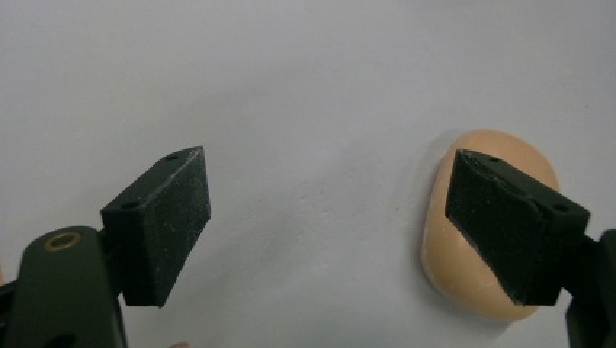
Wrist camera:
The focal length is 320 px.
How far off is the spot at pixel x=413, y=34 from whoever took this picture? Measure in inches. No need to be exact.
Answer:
8in.
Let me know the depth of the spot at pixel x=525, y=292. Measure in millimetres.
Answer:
71mm.
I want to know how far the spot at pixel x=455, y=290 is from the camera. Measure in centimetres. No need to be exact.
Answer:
13cm.
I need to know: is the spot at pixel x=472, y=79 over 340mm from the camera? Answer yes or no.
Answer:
No.
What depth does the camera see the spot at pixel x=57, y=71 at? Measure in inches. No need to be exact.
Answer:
7in.
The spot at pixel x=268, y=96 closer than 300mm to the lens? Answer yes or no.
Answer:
Yes.
